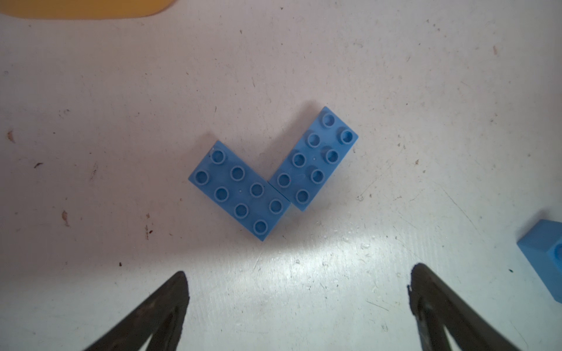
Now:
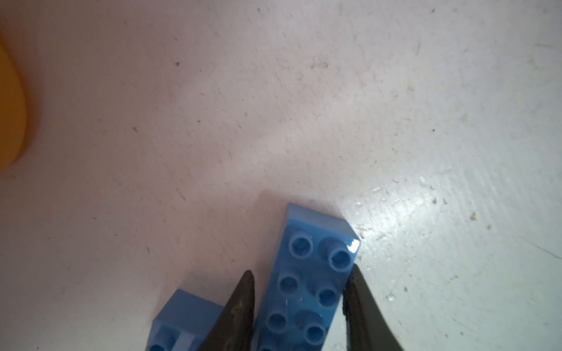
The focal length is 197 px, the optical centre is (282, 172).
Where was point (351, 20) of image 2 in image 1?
[380, 30]
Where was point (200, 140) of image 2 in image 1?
[278, 55]
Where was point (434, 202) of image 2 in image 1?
[398, 145]
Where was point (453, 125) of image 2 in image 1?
[417, 105]
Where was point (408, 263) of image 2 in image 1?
[375, 178]
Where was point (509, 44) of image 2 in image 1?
[450, 76]
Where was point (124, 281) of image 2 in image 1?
[186, 125]
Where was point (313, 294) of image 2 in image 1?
[325, 155]
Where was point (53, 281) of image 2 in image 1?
[132, 105]
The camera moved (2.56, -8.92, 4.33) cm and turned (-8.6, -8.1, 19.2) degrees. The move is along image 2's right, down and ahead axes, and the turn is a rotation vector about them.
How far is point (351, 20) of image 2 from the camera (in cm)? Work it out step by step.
Same point in image 1: (380, 30)
Lens distortion: small, but non-square pixels can throw off triangulation
Depth ≈ 8.6 cm
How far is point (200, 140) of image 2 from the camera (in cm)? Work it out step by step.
Same point in image 1: (278, 55)
Lens distortion: small, but non-square pixels can throw off triangulation
Depth ≈ 9.6 cm
